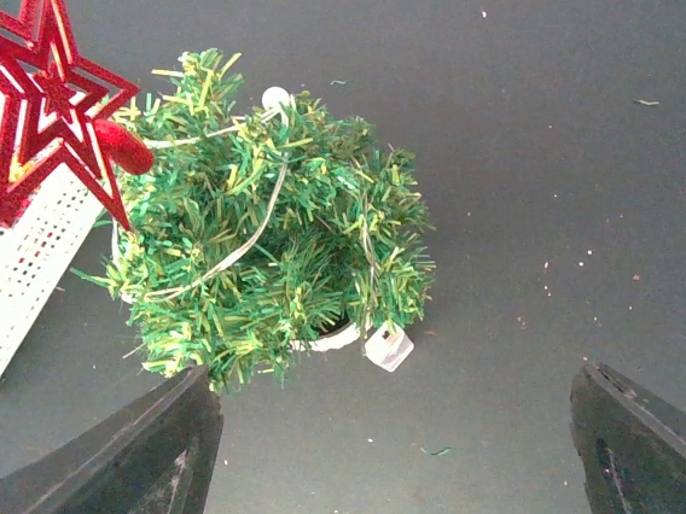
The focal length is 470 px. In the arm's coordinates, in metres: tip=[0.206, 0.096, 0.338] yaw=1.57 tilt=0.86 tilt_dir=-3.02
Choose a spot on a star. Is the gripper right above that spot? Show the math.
Star: pixel (46, 127)
Going straight down, the gripper lands at: (448, 417)
Error right in the picture ≈ -0.095 m
Error up in the picture ≈ 0.068 m
Picture right, in the arm's axes = (cos(yaw), sin(yaw)) = (cos(1.57), sin(1.57)) = (0.001, 1.000)
Picture up, in the arm's axes = (-sin(yaw), cos(yaw)) = (-1.000, 0.001)
Move = error right × picture right + error up × picture up = -0.095 × (0.001, 1.000) + 0.068 × (-1.000, 0.001) = (-0.068, -0.095) m
Target = tip + move = (0.206, 0.096) + (-0.068, -0.095) = (0.138, 0.001) m
Length of the move = √((-0.068)² + (-0.095)²) = 0.117 m
Lined up (within 0.02 m)? 0.117 ≥ 0.02, so no
